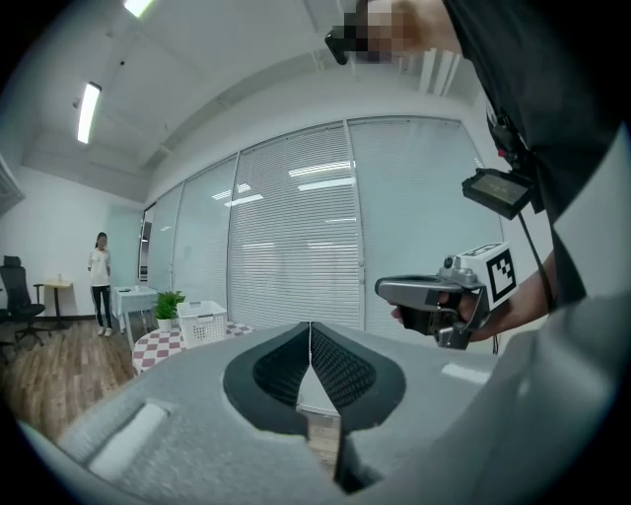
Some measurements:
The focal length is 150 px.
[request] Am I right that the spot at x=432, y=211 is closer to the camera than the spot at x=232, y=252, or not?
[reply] Yes.
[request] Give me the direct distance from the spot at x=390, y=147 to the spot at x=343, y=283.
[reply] 108 centimetres.
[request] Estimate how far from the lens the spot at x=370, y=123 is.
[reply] 100 centimetres.
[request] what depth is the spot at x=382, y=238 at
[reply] 90 centimetres.
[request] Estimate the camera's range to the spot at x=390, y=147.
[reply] 93 centimetres.
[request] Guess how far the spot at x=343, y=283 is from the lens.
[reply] 93 centimetres.
